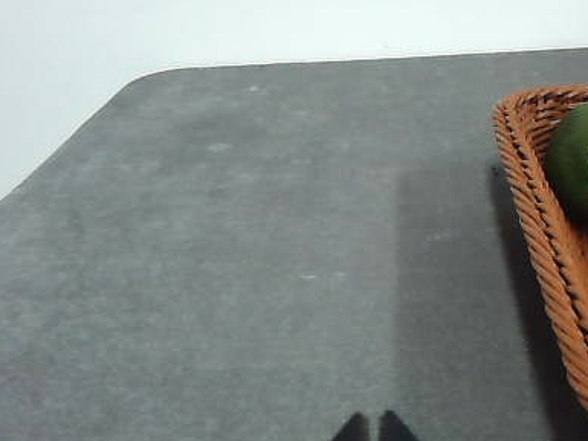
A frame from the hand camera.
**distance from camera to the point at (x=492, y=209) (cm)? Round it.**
Looks like 42 cm.

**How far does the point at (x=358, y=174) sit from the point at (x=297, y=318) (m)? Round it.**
It's about 0.16 m.

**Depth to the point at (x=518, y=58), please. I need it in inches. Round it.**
Around 26 in.

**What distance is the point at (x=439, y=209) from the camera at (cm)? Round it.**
Looks like 43 cm.

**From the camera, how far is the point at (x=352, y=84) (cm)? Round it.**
Close to 66 cm.

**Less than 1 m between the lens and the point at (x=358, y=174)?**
yes

